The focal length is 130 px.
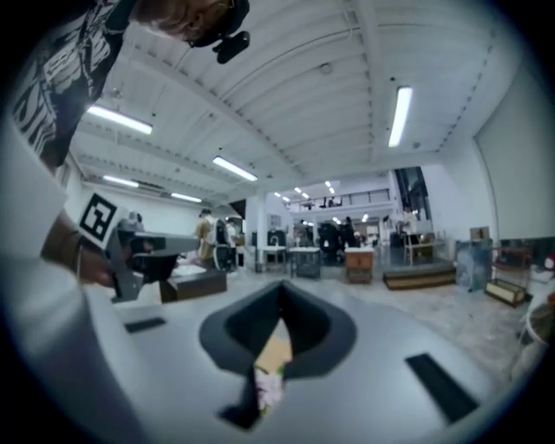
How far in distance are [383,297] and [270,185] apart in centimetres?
414.4

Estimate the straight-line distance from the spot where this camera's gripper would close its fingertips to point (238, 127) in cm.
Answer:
220.2

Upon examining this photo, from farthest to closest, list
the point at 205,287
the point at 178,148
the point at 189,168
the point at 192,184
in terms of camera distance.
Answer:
1. the point at 192,184
2. the point at 189,168
3. the point at 178,148
4. the point at 205,287

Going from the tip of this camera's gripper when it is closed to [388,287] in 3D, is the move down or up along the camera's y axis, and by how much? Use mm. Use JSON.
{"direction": "down", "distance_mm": 1279}

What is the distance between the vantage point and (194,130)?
1790 millimetres

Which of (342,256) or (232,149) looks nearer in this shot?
(232,149)

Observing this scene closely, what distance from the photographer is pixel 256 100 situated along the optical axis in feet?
4.615

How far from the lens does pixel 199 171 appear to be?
9.594ft

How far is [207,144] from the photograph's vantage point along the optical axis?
7.234 feet

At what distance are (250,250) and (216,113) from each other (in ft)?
12.292

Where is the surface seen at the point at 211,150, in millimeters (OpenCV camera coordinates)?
(-1520, -1459, 2417)

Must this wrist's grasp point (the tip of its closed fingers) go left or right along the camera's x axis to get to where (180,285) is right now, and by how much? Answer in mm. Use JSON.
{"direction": "left", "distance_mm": 745}

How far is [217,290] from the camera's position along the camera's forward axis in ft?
3.343

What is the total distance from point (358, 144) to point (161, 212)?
279.03 inches

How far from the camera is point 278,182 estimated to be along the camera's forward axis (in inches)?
162.08

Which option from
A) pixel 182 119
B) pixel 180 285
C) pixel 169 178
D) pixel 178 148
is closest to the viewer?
pixel 180 285

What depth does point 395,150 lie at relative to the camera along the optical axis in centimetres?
219.7

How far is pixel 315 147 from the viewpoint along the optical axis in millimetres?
2504

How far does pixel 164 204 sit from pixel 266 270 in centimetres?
511.0

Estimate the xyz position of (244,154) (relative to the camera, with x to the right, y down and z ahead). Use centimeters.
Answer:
(-82.2, -141.9, 268.6)

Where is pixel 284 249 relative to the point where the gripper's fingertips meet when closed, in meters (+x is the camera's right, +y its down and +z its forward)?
(0.105, 0.898, 3.770)

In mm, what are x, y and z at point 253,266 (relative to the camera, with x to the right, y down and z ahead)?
(-919, 1597, 4060)

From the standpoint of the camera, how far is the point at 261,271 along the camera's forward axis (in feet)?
12.827

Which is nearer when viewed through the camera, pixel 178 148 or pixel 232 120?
pixel 232 120

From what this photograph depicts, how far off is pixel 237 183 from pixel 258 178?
0.712 m

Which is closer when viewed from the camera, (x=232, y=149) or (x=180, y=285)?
(x=180, y=285)

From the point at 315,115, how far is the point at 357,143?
117.9 cm
